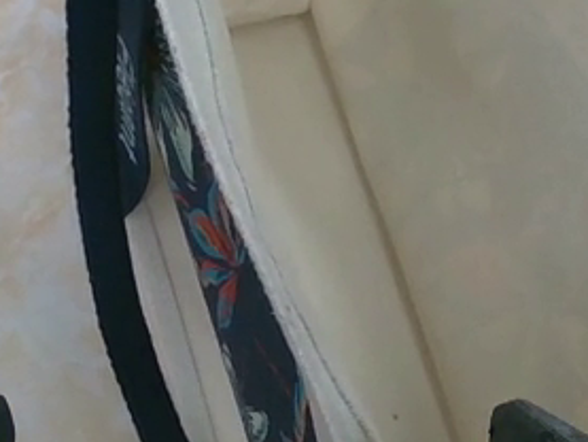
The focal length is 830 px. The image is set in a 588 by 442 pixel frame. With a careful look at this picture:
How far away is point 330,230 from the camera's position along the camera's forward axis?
0.416 m

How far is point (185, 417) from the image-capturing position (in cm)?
37.0

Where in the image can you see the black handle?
(141,375)

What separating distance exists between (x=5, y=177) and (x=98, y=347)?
3.78 inches

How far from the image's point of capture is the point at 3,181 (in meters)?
0.400

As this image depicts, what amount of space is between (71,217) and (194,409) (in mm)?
111

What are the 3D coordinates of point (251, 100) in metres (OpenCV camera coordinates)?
(-0.022, -0.060, 0.431)

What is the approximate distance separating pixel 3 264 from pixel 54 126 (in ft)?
0.243

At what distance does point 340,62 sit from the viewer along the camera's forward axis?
427 mm

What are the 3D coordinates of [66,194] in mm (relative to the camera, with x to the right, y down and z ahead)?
(-111, -13, 402)

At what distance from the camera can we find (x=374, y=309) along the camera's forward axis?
406 millimetres

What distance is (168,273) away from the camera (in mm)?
386

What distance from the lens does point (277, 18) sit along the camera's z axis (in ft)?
1.467

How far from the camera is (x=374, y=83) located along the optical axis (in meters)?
0.396
